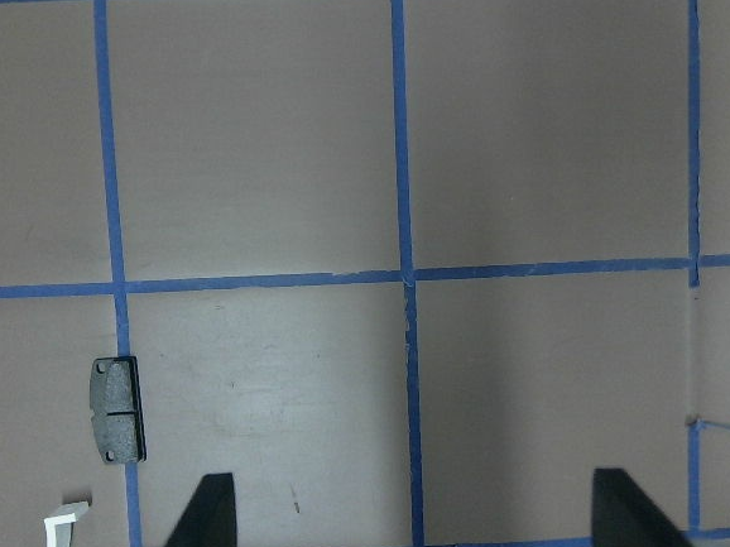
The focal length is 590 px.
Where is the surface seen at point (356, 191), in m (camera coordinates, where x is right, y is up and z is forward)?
(-0.007, 0.068, 0.485)

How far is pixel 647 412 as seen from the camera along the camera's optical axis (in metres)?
0.50

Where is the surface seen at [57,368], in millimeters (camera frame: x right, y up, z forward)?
(-256, -79, 488)

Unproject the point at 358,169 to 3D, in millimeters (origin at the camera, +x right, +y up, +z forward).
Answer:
(-6, 86, 484)

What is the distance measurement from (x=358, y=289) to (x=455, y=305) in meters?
0.08

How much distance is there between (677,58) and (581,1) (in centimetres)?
9.3

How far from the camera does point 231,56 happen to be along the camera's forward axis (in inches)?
18.70

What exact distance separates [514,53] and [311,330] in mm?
284

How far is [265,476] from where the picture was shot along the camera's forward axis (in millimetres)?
499

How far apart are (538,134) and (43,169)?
408 mm

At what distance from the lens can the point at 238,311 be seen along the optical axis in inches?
19.25

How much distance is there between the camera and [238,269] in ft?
1.60

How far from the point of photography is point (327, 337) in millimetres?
492

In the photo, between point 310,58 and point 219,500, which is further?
point 310,58

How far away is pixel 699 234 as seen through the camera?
495 millimetres

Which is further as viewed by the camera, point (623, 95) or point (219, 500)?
point (623, 95)

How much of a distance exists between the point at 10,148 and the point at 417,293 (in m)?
0.35

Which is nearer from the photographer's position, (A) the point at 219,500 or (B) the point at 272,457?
(A) the point at 219,500

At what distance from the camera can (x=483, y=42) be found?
1.573 feet

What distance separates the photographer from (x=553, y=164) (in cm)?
48.8

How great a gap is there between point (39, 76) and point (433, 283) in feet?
1.19
